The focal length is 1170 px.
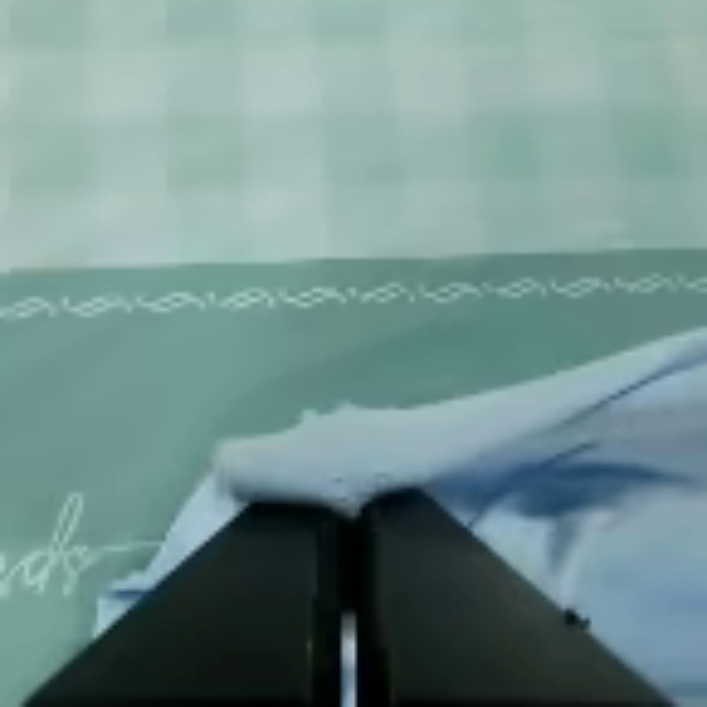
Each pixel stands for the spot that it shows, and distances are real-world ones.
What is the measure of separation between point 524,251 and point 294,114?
13.4 cm

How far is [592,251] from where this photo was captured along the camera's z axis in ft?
1.942

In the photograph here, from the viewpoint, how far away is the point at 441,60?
1.984 ft

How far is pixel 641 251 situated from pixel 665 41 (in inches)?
4.78

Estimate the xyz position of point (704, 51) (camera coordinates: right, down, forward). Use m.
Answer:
(0.190, -0.164, 0.627)

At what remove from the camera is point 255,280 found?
56.4cm

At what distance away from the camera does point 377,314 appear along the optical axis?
569mm

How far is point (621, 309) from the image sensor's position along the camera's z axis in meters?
0.587

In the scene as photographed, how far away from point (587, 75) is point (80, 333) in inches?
11.57

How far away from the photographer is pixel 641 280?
0.592m

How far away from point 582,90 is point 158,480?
297 millimetres

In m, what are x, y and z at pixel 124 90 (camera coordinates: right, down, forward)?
(-0.113, -0.131, 0.578)

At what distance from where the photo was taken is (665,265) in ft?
1.954

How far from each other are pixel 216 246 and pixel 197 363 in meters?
0.059

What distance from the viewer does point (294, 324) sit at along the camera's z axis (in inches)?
22.12

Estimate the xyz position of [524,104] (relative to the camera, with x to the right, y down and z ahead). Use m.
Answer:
(0.089, -0.129, 0.605)

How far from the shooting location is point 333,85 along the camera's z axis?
593mm

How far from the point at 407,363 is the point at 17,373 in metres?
0.182
